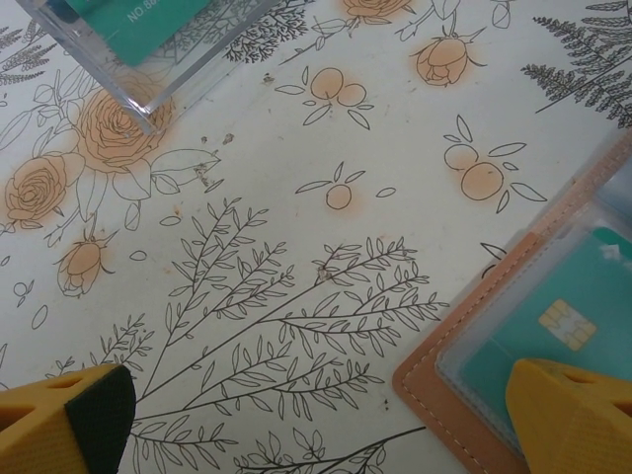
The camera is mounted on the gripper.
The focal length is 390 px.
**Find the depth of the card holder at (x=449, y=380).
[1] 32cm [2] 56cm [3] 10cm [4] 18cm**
[3]

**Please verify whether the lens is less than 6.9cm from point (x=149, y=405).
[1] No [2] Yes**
[1]

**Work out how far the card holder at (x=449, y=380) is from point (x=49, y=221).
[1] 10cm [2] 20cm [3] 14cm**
[3]

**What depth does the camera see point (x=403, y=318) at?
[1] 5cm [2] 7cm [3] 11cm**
[3]

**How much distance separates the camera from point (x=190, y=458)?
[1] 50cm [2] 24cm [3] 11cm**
[3]

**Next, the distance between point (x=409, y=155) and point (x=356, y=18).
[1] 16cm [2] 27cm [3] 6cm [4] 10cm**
[3]

